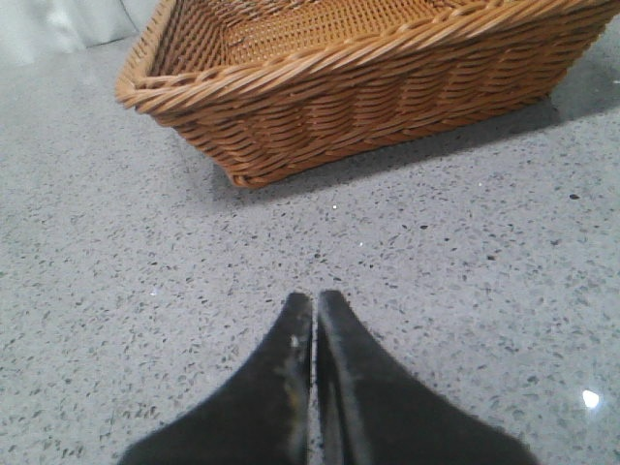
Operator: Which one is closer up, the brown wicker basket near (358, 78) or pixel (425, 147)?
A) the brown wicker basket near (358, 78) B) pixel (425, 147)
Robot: A
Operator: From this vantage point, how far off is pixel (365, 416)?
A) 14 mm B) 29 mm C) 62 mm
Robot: C
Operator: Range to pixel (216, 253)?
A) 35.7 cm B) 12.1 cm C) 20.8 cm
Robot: C
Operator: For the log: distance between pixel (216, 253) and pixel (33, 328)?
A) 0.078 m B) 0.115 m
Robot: A
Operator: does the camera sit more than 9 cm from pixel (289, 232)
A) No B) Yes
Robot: B
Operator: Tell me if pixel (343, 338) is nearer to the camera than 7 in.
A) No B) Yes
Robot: B
